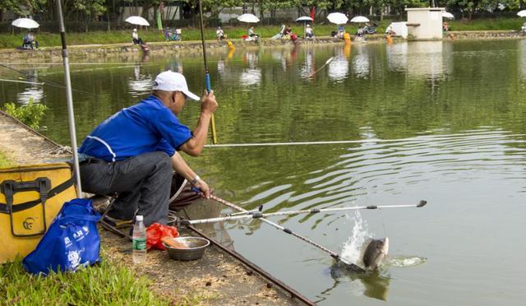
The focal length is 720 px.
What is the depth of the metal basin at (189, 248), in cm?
500.0
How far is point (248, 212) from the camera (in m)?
6.23
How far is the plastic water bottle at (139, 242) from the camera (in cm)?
492.2
